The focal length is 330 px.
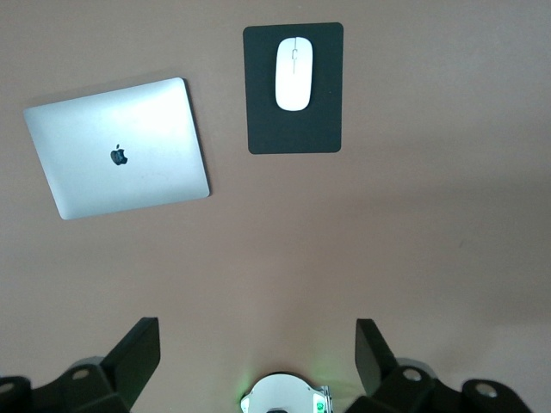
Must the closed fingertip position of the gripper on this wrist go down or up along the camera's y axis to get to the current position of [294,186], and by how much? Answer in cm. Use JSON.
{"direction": "up", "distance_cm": 10.6}

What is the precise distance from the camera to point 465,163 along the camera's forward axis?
58.5 centimetres

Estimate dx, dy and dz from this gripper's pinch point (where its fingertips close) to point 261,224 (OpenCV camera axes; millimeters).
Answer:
(-22, -36, 471)

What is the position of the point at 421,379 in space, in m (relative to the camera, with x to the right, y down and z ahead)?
(0.044, 0.052, 0.101)

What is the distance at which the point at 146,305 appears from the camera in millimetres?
697

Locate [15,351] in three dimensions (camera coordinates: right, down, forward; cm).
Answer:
(-59.1, 31.9, 74.7)

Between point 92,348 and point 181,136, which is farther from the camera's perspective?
point 92,348

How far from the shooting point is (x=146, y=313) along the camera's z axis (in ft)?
2.305

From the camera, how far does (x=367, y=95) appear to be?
1.849 ft

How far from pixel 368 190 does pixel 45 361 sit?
0.804 metres

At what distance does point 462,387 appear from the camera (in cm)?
10.0

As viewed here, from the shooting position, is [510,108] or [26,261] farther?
[26,261]

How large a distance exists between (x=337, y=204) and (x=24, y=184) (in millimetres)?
600

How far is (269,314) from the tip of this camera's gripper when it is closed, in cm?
54.6

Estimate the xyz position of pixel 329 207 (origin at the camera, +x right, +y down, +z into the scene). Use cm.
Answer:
(9.5, -0.5, 62.0)

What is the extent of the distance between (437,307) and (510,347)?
7.16 inches

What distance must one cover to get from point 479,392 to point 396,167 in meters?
0.538

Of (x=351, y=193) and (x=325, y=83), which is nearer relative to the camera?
(x=325, y=83)

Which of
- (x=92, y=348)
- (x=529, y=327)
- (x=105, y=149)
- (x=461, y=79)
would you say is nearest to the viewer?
(x=461, y=79)

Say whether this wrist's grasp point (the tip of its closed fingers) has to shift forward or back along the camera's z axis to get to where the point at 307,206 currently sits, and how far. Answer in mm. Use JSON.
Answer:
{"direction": "forward", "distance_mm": 457}

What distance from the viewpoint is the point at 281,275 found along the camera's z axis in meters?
0.663

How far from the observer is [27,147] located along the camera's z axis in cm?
61.7

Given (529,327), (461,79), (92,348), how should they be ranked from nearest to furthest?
(461,79)
(529,327)
(92,348)

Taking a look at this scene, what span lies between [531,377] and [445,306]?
256 millimetres

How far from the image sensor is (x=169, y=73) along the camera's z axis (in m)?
0.569

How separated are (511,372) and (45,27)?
3.630 feet

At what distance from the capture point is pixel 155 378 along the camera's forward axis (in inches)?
29.45
